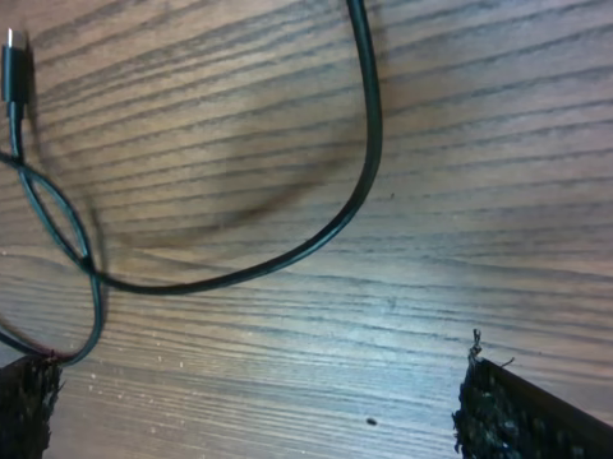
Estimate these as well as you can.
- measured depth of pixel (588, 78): 0.135 metres.
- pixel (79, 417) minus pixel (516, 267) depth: 0.092 metres.
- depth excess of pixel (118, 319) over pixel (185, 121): 0.049 metres.
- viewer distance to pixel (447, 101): 0.144 metres.
